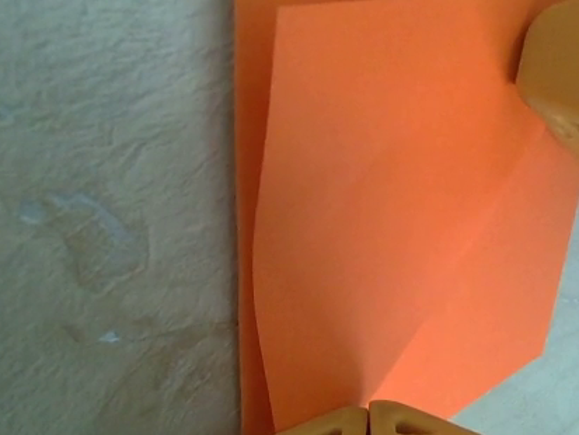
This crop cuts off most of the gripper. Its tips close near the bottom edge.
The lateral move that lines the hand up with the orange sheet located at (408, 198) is 0.7 cm to the right.
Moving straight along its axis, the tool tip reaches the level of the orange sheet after 1.6 cm.
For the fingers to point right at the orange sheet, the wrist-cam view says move up.
